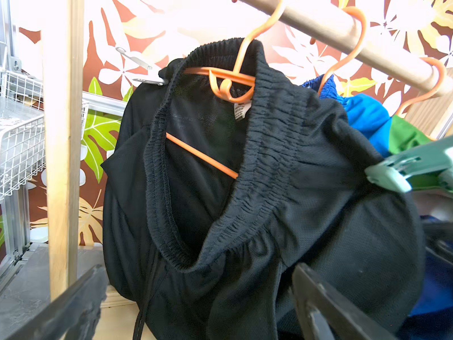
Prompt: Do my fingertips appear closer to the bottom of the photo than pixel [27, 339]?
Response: No.

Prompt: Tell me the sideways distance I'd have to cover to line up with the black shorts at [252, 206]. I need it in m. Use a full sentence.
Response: Centering the tool tip on the black shorts at [252, 206] calls for a sideways translation of 0.049 metres right.

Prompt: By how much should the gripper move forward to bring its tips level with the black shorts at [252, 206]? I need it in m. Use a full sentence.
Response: Moving straight along its axis, the tool tip reaches the level of the black shorts at [252, 206] after 0.078 metres.

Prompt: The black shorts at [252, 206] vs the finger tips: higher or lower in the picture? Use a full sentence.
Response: The black shorts at [252, 206] is higher in the picture.

